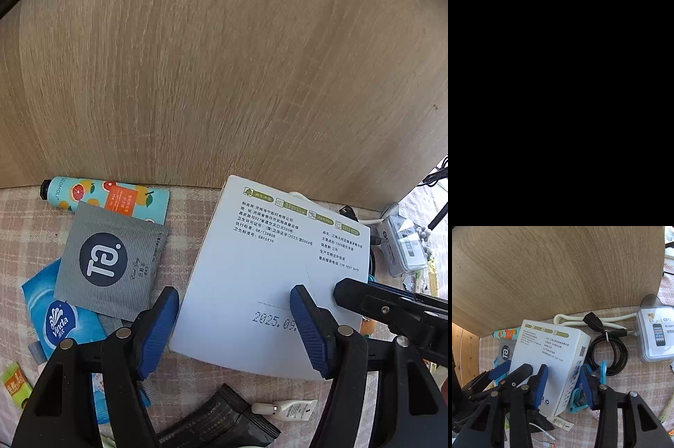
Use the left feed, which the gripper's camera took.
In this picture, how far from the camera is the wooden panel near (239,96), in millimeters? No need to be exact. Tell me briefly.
Around 106 millimetres.
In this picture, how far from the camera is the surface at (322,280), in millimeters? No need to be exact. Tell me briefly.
Around 121 millimetres.
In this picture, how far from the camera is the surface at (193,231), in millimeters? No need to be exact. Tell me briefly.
Around 160 millimetres.
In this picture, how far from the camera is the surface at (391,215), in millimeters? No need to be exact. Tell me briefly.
Around 200 millimetres.
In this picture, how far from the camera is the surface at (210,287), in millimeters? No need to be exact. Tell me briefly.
Around 114 millimetres.
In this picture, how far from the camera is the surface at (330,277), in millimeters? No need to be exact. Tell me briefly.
Around 122 millimetres.
